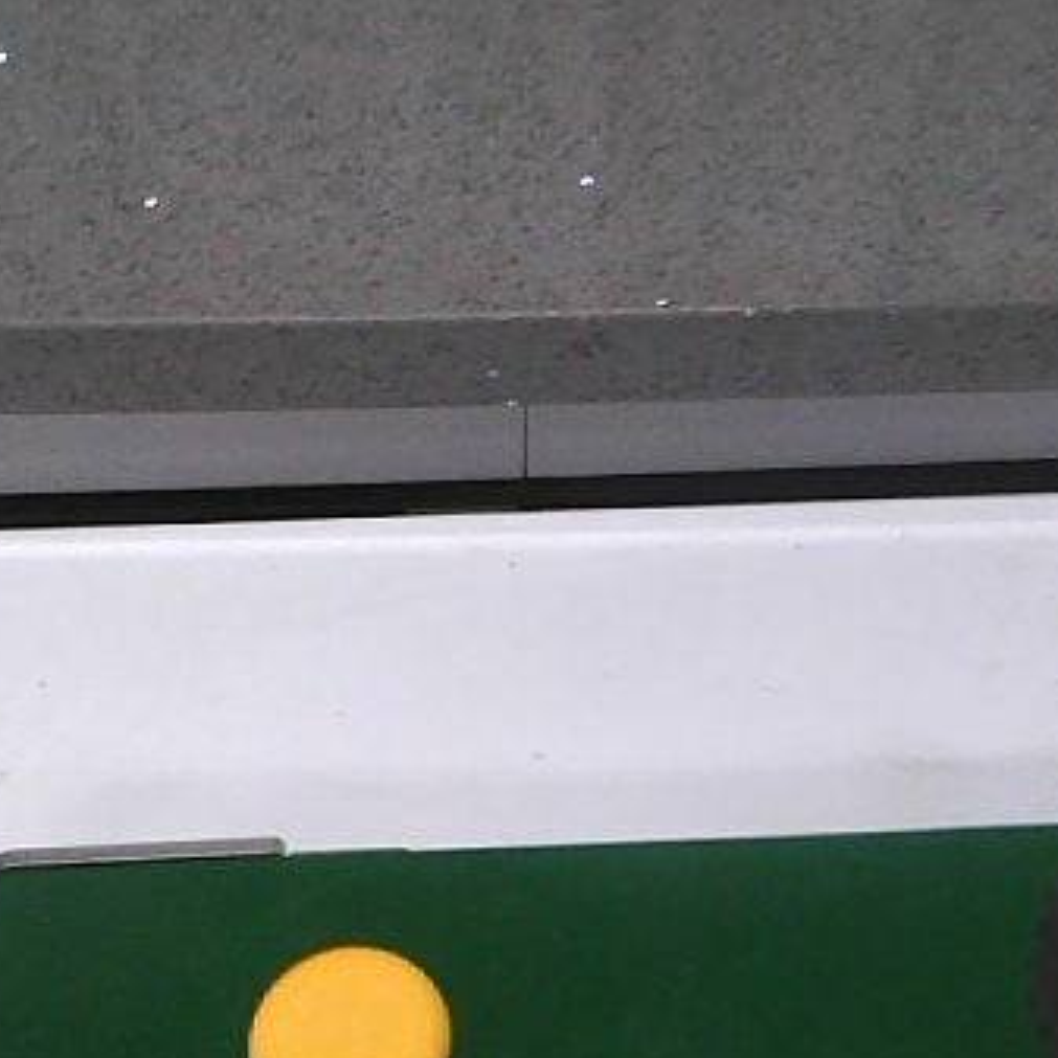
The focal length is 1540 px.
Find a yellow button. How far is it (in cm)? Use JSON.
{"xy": [353, 1034], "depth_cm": 29.1}
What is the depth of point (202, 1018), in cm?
37.6
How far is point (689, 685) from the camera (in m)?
0.53
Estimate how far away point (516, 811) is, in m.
0.49
